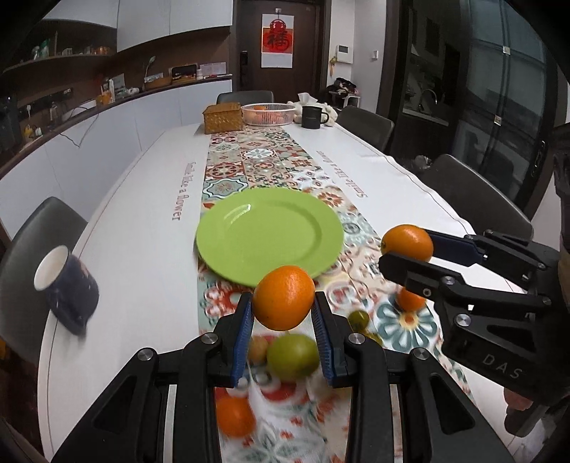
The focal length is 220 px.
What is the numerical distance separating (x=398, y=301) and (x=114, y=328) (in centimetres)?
36.7

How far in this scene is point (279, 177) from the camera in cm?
47.9

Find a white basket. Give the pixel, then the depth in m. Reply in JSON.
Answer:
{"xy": [269, 115], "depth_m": 0.806}

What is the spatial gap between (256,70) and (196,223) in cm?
220.9

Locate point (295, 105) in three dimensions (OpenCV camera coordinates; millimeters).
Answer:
(61, -644, 893)

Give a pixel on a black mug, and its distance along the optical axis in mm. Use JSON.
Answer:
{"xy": [314, 116], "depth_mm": 802}

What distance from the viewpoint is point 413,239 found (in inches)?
4.69

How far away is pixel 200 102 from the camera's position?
1.477 m

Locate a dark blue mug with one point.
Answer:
(66, 285)

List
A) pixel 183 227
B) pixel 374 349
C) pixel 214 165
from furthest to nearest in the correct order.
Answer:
pixel 214 165 → pixel 183 227 → pixel 374 349

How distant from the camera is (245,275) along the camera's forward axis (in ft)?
0.855

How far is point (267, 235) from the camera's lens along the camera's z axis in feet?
1.081

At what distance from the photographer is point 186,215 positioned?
0.372 m

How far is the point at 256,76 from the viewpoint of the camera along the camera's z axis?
5.840 ft

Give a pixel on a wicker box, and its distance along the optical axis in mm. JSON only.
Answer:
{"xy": [223, 118], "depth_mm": 746}

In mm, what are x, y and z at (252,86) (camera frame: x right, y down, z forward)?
(-310, -1618, 1852)

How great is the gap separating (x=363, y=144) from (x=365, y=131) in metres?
0.110

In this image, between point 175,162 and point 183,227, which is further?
point 175,162

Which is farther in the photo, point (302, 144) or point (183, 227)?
point (302, 144)

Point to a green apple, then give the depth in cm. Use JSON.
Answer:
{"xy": [293, 358], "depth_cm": 16.3}

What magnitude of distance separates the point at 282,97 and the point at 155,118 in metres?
1.334

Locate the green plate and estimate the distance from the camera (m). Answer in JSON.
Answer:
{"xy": [267, 235], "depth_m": 0.330}

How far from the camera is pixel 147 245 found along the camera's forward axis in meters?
0.315
